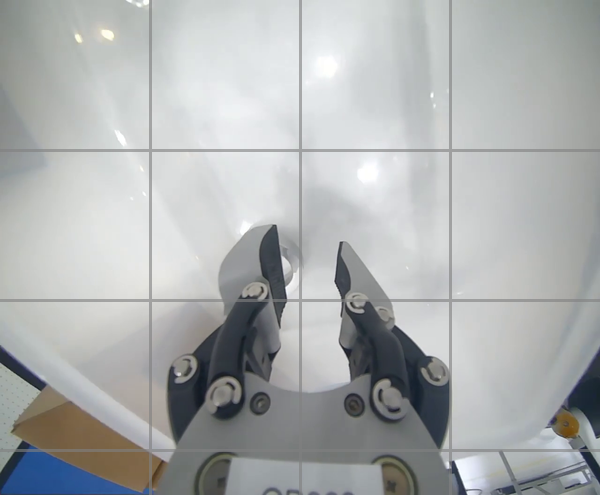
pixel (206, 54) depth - 107 mm
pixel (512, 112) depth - 115 mm
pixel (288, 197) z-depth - 144 mm
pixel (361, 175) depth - 136 mm
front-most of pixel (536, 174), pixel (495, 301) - Pixel (536, 174)
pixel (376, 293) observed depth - 101 mm
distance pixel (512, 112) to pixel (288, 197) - 138 mm
